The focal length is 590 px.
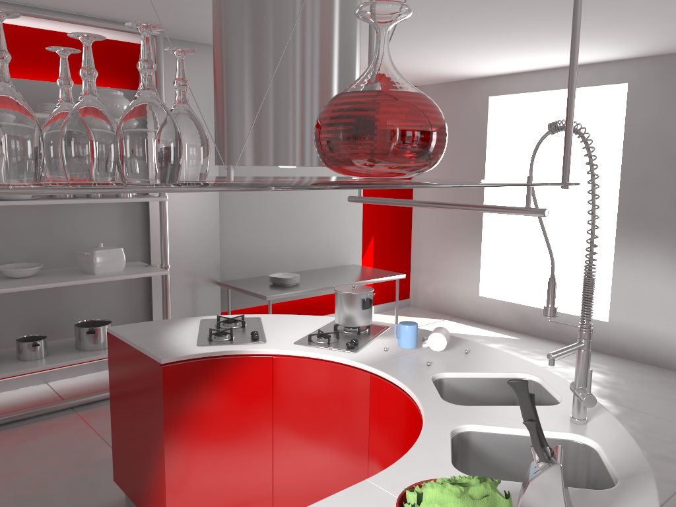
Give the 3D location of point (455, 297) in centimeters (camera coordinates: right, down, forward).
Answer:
(133, 49, 659)

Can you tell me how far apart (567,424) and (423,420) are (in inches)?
17.2

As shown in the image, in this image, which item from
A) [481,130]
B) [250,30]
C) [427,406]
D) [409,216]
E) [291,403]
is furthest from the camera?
[409,216]

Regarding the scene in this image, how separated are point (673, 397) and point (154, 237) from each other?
13.4 ft

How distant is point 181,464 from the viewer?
2450 mm

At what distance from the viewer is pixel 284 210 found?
212 inches

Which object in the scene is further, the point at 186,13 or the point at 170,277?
the point at 170,277

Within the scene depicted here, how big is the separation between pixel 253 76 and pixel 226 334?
3.66 feet

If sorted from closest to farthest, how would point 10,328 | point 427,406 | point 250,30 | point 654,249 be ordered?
1. point 427,406
2. point 250,30
3. point 10,328
4. point 654,249

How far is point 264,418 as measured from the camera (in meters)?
2.53

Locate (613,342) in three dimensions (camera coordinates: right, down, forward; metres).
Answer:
(2.49, 0.81, 5.28)

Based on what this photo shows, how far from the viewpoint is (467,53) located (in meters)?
4.83

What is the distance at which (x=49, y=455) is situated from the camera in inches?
132

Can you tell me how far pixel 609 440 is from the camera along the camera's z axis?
1.68 metres

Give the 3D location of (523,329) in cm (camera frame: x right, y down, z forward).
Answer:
(189, 78, 597)

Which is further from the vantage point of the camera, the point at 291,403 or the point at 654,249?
the point at 654,249

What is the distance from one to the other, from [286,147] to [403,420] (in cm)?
114

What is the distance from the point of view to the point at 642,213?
16.4ft

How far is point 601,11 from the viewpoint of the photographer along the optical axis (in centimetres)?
352

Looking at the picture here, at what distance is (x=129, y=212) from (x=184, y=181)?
405 cm

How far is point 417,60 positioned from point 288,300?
2.47 m

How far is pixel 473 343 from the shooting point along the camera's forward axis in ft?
8.56

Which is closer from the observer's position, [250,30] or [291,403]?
[250,30]
